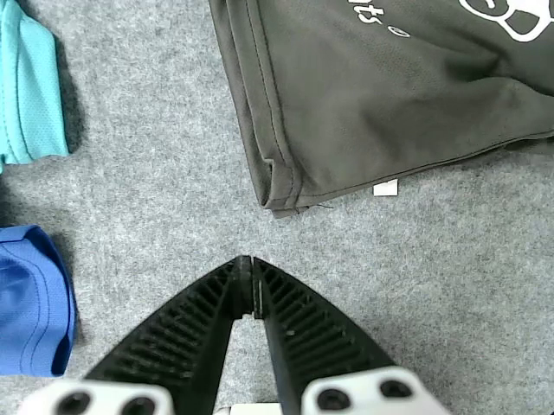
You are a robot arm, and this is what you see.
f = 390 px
> How far is the point at (421, 84) from me, looking through this camera?
~21.6cm
> Give me the depth of the point at (130, 76).
~21.8cm
> How far is the point at (84, 299) from me, looking through this camera?
~23.9cm
> Please report the distance between the lens and the point at (258, 175).
~22.3cm
